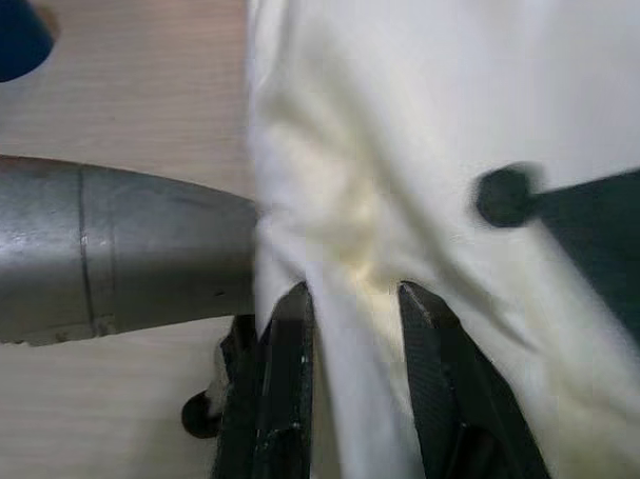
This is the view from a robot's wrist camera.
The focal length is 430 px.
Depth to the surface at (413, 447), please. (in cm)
9
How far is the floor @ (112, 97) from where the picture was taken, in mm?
853
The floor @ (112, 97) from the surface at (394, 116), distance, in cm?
89
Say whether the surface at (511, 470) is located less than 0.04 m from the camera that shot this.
No
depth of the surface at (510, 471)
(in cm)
6
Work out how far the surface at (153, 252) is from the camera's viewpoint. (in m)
0.18
